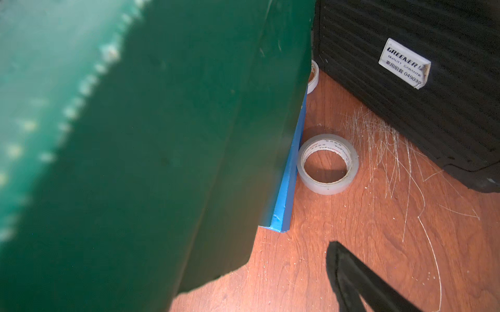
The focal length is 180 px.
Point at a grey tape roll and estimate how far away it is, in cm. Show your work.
Location: (330, 142)
Edges: (323, 194), (332, 134)
Apparent size = √((332 - 323)² + (194 - 134)²) = 61 px
Physical size ≈ 10.2 cm
Distance = focal length · physical size / apparent size = 180 · 10.2 / 61 = 30.1 cm
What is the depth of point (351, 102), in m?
0.37
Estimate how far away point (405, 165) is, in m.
0.30
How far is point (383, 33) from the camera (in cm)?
22.8
